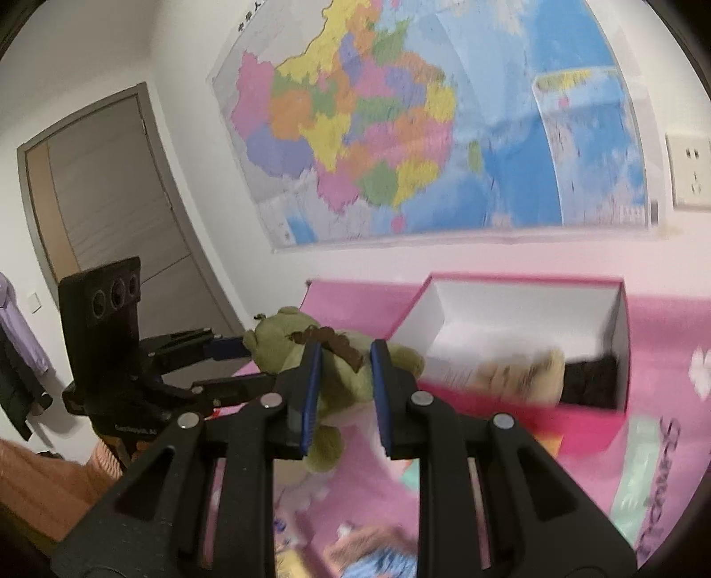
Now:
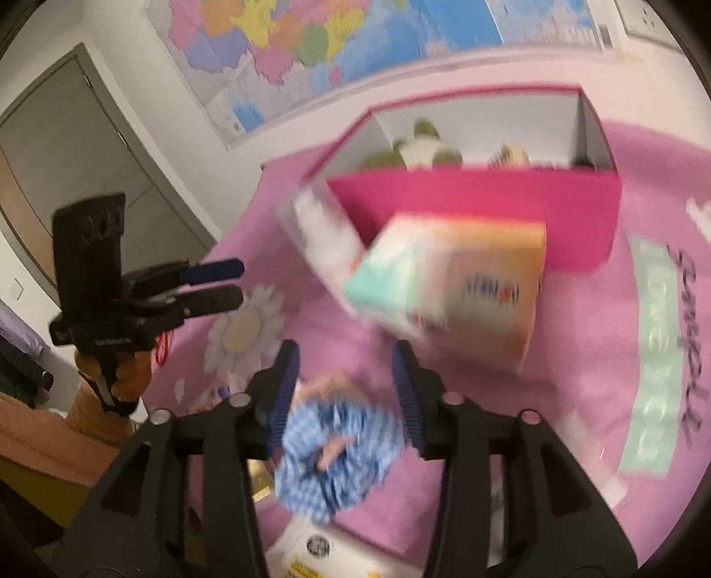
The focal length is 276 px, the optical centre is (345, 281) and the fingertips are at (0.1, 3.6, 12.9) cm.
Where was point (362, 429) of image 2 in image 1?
[402, 569]
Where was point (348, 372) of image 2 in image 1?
[390, 526]
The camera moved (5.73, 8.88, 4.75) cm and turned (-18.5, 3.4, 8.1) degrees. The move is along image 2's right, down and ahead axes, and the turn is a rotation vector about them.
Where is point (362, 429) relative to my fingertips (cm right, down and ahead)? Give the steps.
Same point in image 1: (402, 569)
Lens distortion: too large to triangulate
Depth by eye ≈ 14.5 cm
Right of the camera ≈ 1.0 cm
Down from the camera ≈ 8.7 cm
From the fingertips = (right, down, depth) - fingertips = (1.0, 8.7, 14.5) - (0.1, 3.6, 12.9) = (0.9, 5.1, 1.6) cm
Is that point where the fingertips would close? no
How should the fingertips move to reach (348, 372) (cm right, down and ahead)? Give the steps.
Same point in image 1: (390, 526)
Lens distortion: too large to triangulate
Depth by eye ≈ 20.7 cm
Right of the camera ≈ 0.2 cm
Down from the camera ≈ 7.1 cm
From the fingertips = (right, down, depth) - fingertips = (0.2, 7.1, 20.7) - (0.1, 3.6, 12.9) = (0.1, 3.5, 7.8) cm
Is that point where the fingertips would close? no
